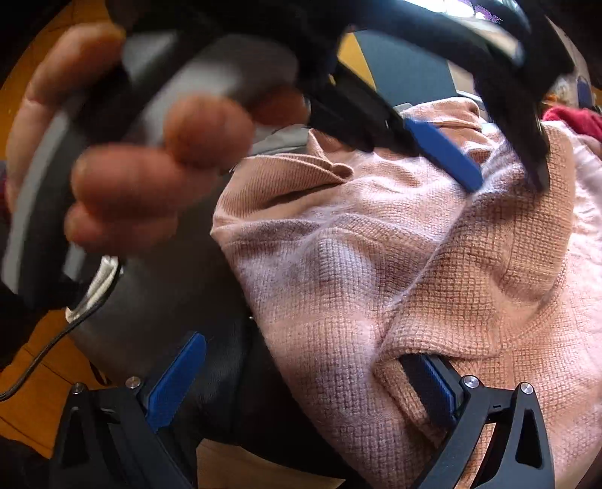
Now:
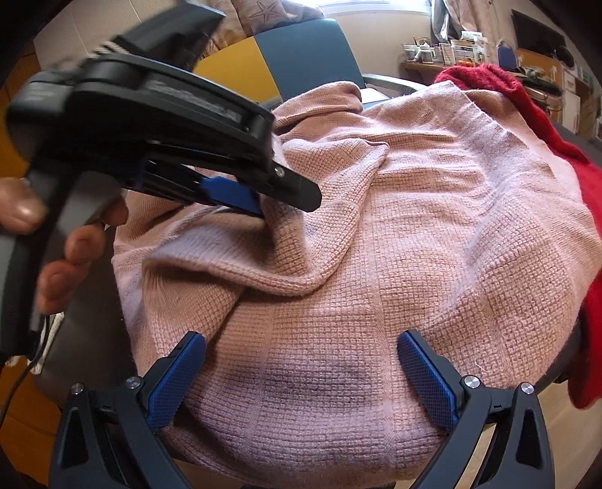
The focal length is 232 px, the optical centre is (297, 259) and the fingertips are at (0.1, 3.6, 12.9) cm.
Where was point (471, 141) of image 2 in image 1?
[587, 182]
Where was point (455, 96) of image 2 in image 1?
[570, 138]
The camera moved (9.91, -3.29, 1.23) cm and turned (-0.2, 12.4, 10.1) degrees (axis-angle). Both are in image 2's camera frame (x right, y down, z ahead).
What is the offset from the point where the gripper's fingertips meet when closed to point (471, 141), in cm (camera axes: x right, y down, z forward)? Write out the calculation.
In image 1: (587, 182)
Lens distortion: too large to triangulate
Estimated depth ≈ 13.9 cm
Right of the camera ≈ 15.2 cm
Down from the camera ≈ -10.3 cm
From the fingertips = (right, down, depth) - fingertips = (15.2, -10.3, 13.9) - (0.1, 3.6, 12.9) = (15.1, -13.9, 1.0) cm
Between the fingers? no
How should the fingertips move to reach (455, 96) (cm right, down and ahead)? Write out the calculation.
In image 1: (570, 138)
Lens distortion: too large to triangulate
Estimated depth ≈ 15.1 cm
Right of the camera ≈ 16.4 cm
Down from the camera ≈ -16.9 cm
From the fingertips = (right, down, depth) - fingertips = (16.4, -16.9, 15.1) - (0.1, 3.6, 12.9) = (16.3, -20.5, 2.2) cm
Between the fingers? no
